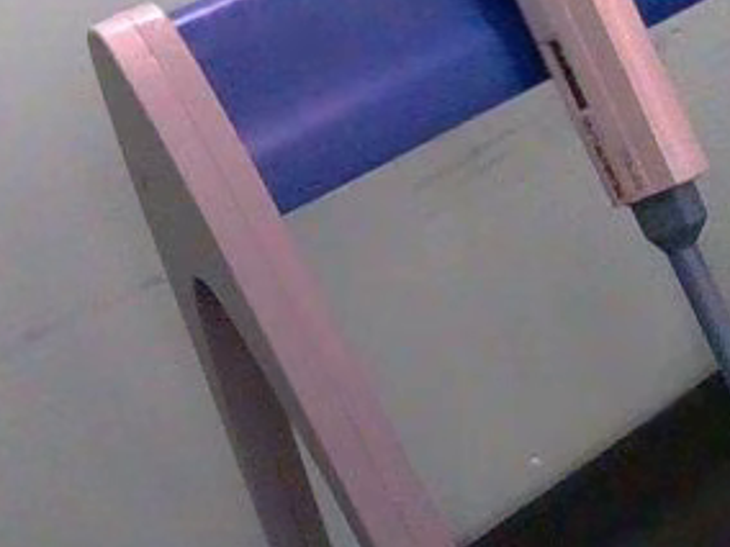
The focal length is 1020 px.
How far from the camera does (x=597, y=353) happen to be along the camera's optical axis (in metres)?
0.467

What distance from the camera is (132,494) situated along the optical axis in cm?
39.2

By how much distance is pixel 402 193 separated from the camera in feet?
1.361

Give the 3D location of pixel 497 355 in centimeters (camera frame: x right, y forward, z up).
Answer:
(5.5, 44.6, -3.5)

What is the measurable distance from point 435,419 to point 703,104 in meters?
0.183

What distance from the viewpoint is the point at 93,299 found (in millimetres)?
369

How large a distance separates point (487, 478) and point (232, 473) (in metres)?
0.114

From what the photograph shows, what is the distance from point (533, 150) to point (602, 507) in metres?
0.148

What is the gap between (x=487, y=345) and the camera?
44.3cm

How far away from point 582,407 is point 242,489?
158 millimetres

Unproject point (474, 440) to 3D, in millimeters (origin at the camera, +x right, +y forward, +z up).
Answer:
(46, 446, -71)

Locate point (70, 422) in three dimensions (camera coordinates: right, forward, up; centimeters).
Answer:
(-11.1, 37.5, -5.6)

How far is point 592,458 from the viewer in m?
0.462

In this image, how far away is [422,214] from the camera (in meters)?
0.420

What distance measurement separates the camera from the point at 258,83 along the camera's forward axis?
0.634 ft

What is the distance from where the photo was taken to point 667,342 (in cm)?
48.4
